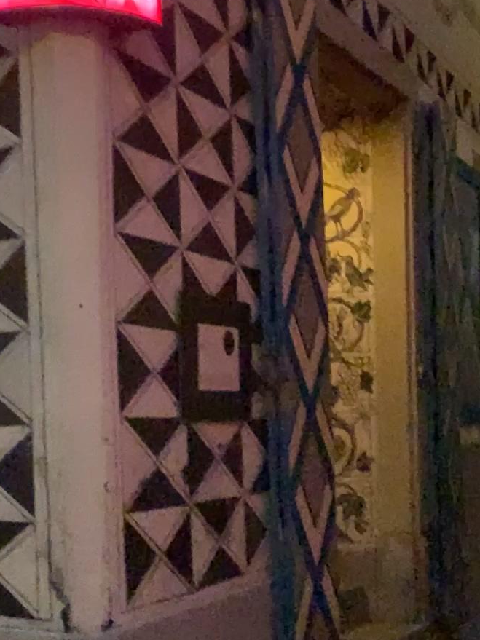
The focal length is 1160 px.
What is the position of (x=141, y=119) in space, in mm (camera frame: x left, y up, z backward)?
(299, 606, -3481)

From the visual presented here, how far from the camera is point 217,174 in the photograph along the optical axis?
3.85 m

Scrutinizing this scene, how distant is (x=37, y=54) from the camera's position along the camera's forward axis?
324 cm

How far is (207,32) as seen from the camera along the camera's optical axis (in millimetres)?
3864

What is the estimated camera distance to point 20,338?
3206 millimetres

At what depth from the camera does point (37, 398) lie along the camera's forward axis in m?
3.18

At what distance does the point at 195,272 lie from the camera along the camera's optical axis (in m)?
3.68

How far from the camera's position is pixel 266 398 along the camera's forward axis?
4087mm

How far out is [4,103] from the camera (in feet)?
11.1

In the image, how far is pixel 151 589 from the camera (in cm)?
337
